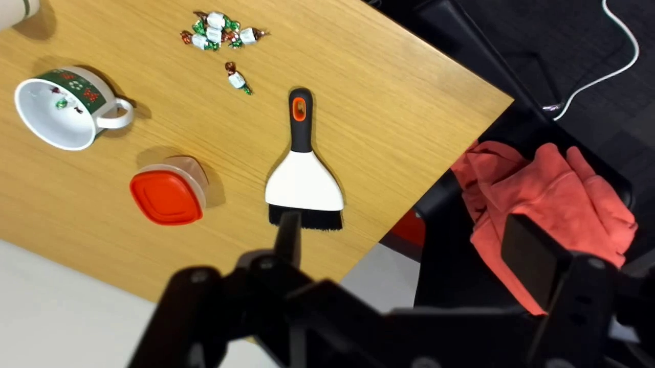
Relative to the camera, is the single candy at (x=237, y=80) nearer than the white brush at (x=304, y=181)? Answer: Yes
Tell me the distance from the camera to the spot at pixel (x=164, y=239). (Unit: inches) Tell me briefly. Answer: Its depth is about 33.4 in.
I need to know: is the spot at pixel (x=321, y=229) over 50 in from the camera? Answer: No
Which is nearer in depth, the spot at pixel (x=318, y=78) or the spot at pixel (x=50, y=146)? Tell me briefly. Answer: Going with the spot at pixel (x=318, y=78).
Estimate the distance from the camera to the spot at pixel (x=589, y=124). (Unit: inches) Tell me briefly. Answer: That's 53.8 in.
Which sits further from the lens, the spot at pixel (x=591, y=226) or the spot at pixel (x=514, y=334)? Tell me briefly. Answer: Farther: the spot at pixel (x=591, y=226)
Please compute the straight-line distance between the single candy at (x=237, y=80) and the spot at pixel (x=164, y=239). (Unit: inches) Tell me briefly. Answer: They're about 17.9 in apart.
